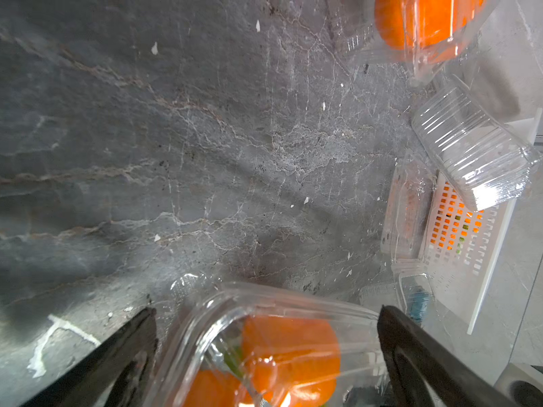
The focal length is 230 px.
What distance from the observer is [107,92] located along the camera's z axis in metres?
0.086

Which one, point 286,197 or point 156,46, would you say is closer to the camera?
point 156,46

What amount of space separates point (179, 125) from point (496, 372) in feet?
2.795

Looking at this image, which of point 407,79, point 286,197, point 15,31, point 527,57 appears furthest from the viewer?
point 527,57

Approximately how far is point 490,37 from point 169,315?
53.5 centimetres

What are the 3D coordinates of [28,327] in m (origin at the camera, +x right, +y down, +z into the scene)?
(-0.093, 0.045, 0.088)

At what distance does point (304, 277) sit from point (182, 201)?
13.4 cm

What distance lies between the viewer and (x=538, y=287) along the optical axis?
53.9cm

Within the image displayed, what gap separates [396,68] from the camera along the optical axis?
0.231 meters

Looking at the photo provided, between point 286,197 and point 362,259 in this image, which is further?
point 362,259

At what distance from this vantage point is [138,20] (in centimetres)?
8.6

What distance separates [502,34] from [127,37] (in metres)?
0.501

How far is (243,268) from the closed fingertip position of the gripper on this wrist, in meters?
0.061

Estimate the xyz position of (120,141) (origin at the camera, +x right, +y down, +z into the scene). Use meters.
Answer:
(-0.062, -0.024, 0.092)

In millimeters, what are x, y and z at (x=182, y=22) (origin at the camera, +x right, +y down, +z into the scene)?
(-39, -74, 97)

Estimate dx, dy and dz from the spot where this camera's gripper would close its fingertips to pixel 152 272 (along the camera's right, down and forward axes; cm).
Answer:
(-5.9, -1.5, 1.8)

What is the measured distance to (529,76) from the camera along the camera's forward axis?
1.273ft

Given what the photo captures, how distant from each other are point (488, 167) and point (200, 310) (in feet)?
0.954

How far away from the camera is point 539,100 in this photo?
0.436m

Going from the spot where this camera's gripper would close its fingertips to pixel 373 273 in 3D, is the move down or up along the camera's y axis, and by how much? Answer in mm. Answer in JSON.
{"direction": "down", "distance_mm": 44}

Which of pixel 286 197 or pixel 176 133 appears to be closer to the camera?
pixel 176 133

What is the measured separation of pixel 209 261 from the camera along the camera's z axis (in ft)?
0.447

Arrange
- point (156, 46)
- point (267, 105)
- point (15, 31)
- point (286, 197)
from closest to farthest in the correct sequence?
point (15, 31) → point (156, 46) → point (267, 105) → point (286, 197)

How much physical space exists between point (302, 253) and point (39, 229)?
0.162 metres

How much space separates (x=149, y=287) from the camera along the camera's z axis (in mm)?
116

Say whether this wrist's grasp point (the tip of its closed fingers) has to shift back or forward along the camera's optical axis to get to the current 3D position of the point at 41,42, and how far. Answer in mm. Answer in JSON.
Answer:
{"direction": "back", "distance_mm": 25}

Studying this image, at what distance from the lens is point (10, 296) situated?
0.271ft
